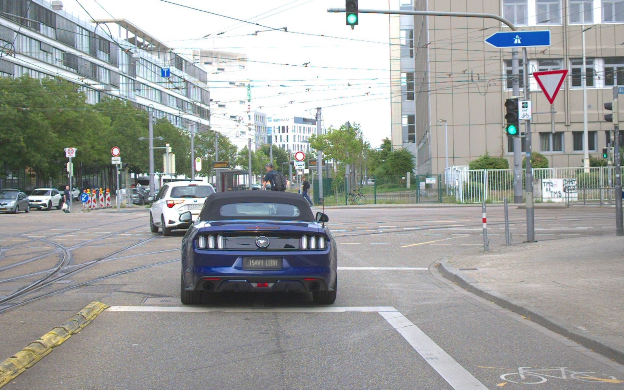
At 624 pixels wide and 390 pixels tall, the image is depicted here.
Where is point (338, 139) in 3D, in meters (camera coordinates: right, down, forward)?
(1.84, -3.31, 71.36)

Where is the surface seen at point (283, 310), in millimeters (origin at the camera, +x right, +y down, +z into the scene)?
(-317, 1405, 13198)

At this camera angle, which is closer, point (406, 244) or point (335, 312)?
point (335, 312)

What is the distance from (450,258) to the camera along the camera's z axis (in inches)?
846

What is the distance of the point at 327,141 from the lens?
236 feet

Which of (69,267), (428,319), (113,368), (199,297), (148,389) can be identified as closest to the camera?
(148,389)

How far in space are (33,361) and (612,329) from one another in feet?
18.3

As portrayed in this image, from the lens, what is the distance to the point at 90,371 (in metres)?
8.98

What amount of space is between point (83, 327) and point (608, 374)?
5.17 m

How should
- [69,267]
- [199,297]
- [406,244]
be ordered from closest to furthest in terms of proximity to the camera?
[199,297] < [69,267] < [406,244]

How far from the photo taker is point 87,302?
45.2ft

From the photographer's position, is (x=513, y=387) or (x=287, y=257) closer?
(x=513, y=387)

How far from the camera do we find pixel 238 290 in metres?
12.5

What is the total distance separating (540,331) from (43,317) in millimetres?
5427

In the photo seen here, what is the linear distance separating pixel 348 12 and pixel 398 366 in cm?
1574

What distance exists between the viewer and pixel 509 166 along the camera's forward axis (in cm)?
6821

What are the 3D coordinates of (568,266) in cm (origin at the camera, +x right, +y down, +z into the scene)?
(405, 117, 1742)

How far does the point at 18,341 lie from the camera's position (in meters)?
10.6

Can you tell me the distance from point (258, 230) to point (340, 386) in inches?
174

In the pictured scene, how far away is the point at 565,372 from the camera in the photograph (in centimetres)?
900

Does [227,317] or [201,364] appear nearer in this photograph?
[201,364]

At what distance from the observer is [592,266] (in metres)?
17.1

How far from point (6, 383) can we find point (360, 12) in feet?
54.9
